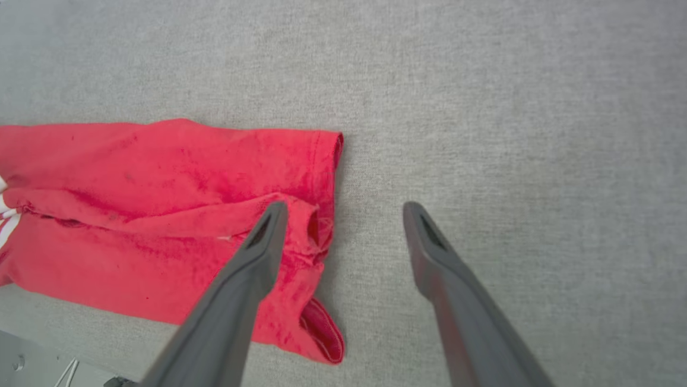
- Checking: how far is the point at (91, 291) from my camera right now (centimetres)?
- 21.4 cm
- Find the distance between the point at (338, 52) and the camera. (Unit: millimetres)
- 192 mm
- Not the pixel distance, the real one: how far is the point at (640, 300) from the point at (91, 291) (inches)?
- 13.6 in
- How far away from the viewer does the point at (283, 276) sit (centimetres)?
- 16.2 cm
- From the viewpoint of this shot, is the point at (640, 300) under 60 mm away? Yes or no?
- No
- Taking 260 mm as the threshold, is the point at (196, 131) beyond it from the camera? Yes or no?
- No
